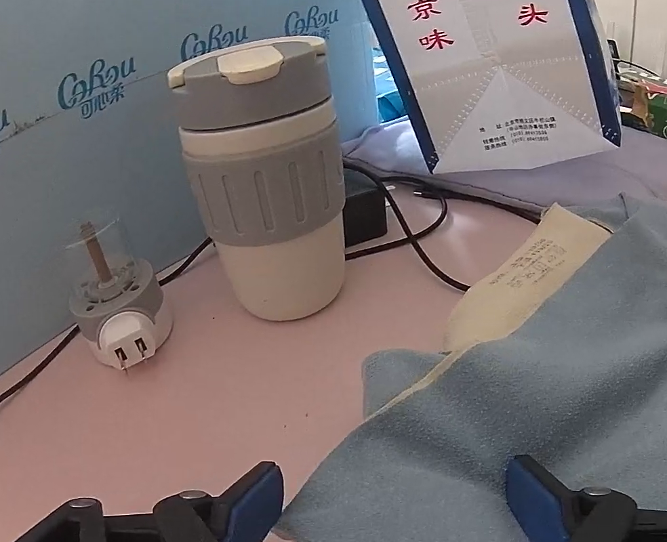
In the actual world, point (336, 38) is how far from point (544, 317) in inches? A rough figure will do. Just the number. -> 12
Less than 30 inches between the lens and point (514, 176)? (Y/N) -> Y.
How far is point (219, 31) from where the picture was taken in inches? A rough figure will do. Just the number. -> 13
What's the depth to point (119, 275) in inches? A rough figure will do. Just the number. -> 11
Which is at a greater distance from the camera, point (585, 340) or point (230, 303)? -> point (230, 303)
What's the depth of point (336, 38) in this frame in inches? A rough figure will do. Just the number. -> 15
